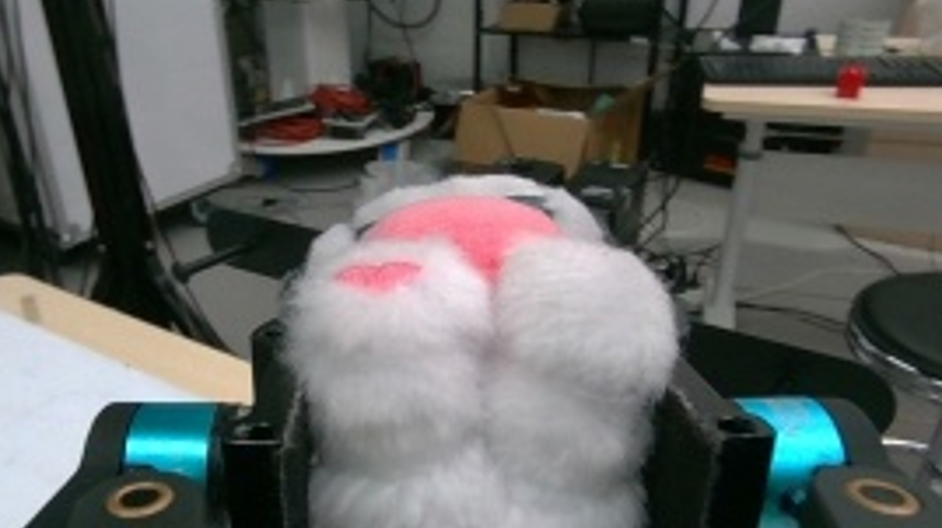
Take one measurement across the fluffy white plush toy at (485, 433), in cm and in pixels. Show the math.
Physical size: about 3.8 cm
Opposite edges: (317, 452), (648, 415)
Size in the image = sqrt((648 - 317)^2 + (452 - 415)^2) = 333 px
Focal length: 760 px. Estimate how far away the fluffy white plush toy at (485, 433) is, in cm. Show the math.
Depth = focal length * physical size / size in the image = 760 * 3.8 / 333 = 8.7 cm
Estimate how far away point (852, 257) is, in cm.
216.7
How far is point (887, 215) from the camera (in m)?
1.600
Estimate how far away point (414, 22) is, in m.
3.418
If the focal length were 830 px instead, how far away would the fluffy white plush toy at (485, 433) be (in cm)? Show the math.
Depth = focal length * physical size / size in the image = 830 * 3.8 / 333 = 9.5 cm
